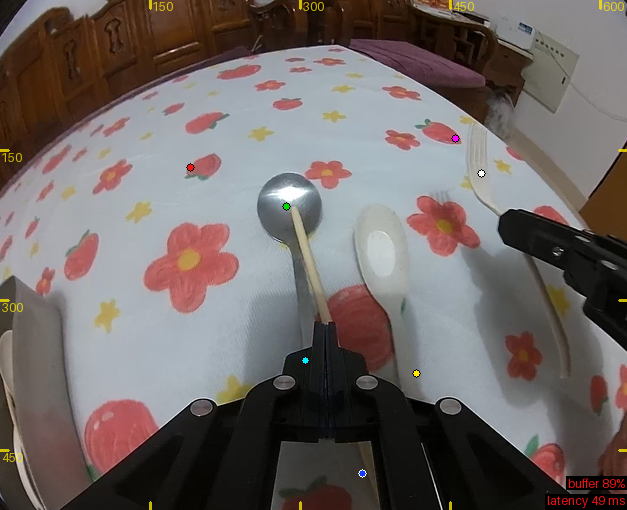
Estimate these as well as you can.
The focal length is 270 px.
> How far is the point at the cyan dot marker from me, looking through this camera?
About 0.092 metres.
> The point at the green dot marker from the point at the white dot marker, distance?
About 0.118 metres.
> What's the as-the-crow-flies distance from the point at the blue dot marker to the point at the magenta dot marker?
About 0.313 metres.
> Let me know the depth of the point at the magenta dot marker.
About 0.246 metres.
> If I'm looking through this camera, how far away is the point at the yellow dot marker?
About 0.123 metres.
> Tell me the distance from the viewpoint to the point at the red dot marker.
About 0.219 metres.
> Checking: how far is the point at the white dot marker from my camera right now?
About 0.121 metres.
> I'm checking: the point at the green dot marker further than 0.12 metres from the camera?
Yep.
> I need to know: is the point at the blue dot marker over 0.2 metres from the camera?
Nope.
